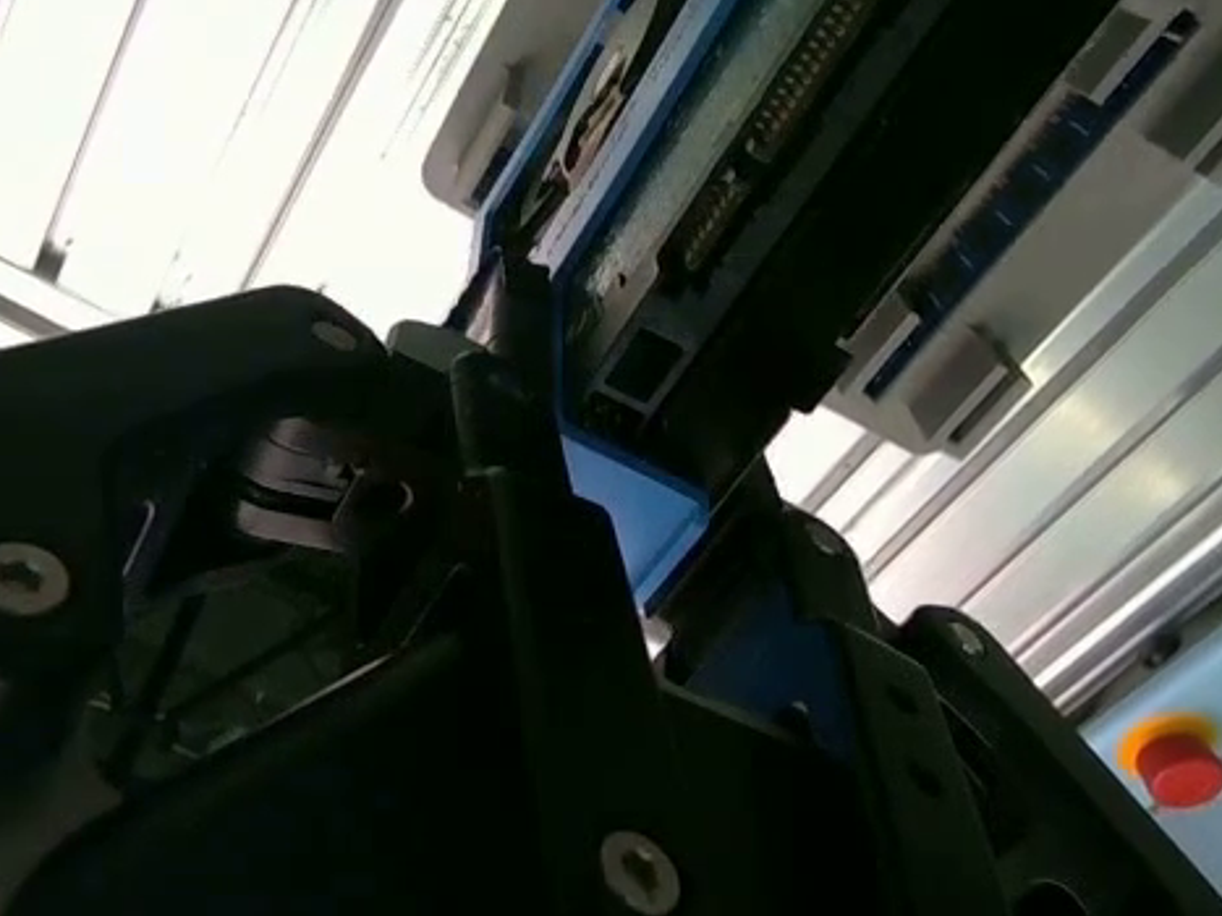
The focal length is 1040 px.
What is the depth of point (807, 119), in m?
0.109
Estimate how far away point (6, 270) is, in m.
0.352
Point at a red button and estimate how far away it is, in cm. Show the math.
Location: (1184, 773)
Endpoints: (1163, 736), (1201, 804)
Span in the image = √((1201 − 1163)² + (804 − 736)²) = 78 px
Real span ≈ 2.9 cm
Distance = focal length × real span / span in the image = 1040 × 2.9 / 78 = 38.7 cm
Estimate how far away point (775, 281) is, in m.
0.117
